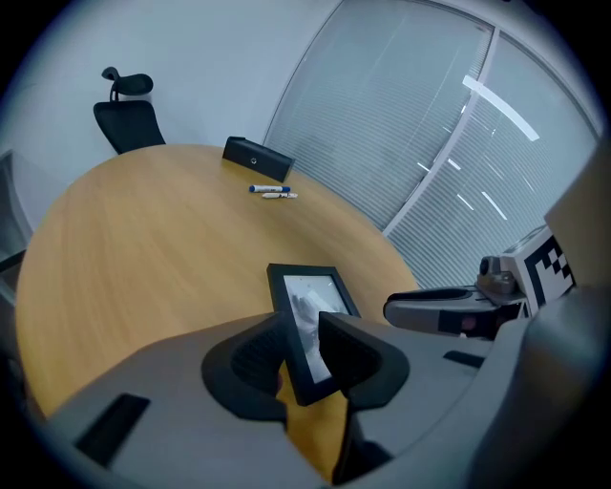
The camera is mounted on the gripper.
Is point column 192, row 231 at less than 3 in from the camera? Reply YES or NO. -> NO
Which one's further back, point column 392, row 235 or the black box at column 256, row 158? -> point column 392, row 235
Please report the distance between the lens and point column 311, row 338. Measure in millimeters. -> ~135 mm
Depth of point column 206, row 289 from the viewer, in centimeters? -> ~13.2 cm
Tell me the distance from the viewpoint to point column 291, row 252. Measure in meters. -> ~0.239 m
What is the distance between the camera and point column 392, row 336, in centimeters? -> ~5.4 cm
